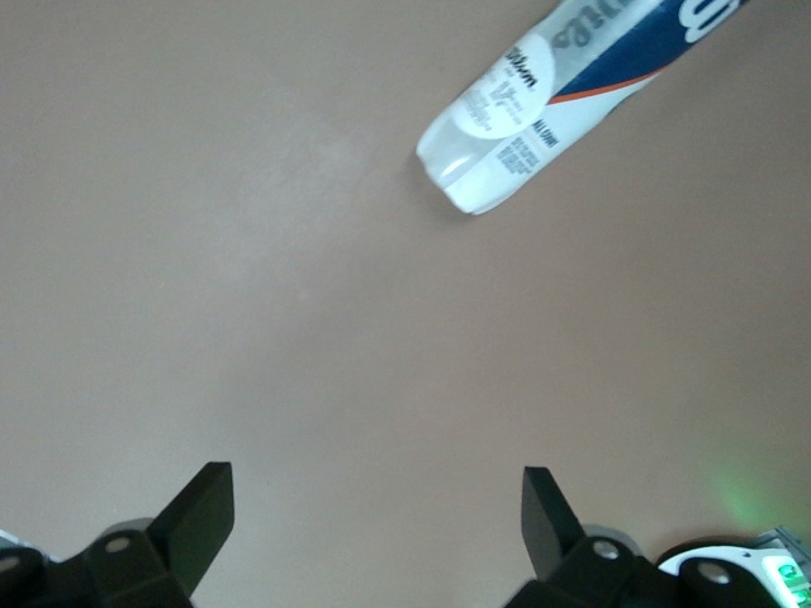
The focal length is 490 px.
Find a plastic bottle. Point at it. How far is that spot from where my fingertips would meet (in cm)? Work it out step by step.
Where the fingertips would meet: pixel (378, 495), depth ~ 16.4 cm
Plastic bottle: pixel (596, 51), depth ~ 27.7 cm
Ahead = object depth - fingertip depth = 27.7 - 16.4 = 11.3 cm
Right of the fingertips ~ 11.7 cm
Down from the fingertips ~ -20.9 cm
Straight-line distance = sqrt(ahead**2 + right**2 + down**2) = sqrt(11.3**2 + 11.7**2 + (-20.9)**2) = 26.5 cm
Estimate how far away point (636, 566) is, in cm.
10.0
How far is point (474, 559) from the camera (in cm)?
62.7
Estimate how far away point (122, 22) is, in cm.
35.8
